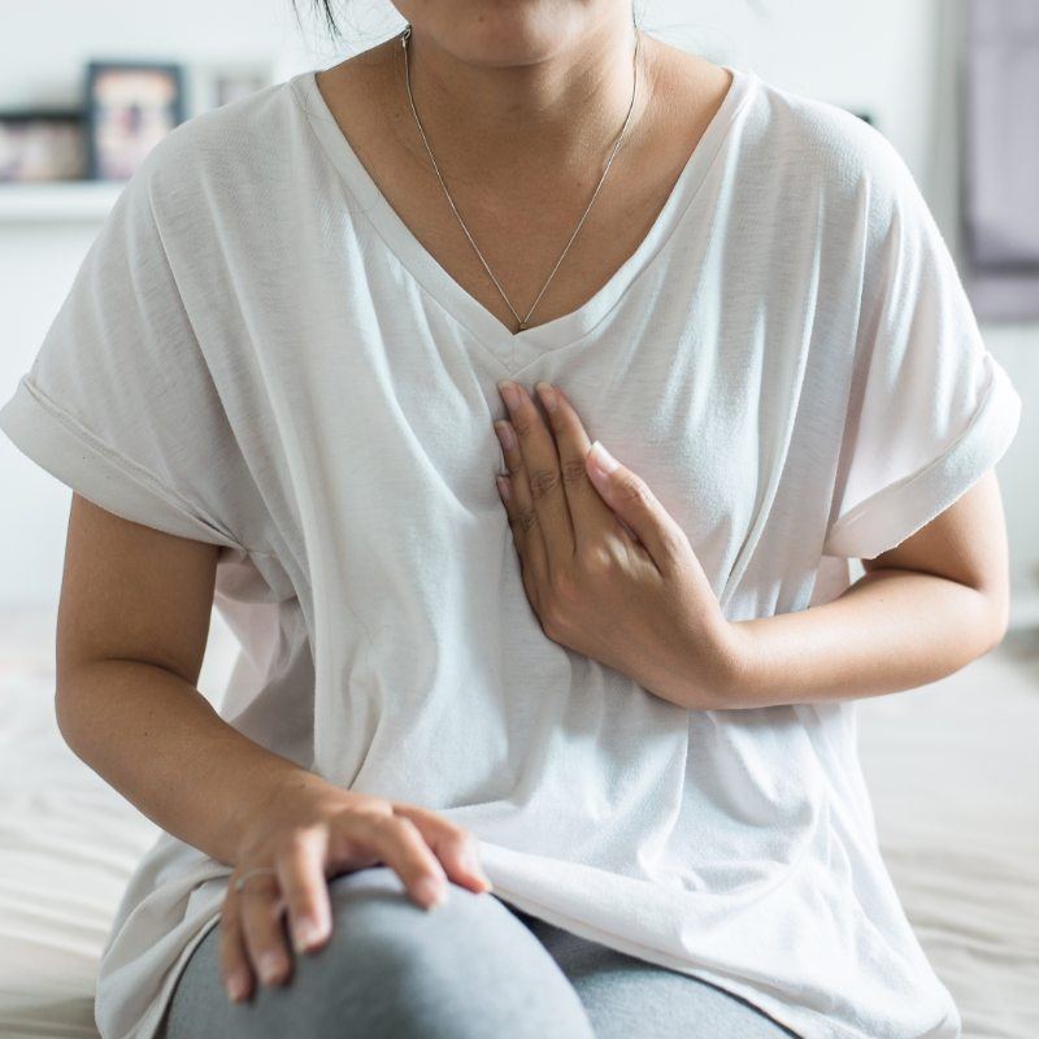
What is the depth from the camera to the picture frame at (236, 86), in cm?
271.3
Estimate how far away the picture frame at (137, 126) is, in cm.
265.8
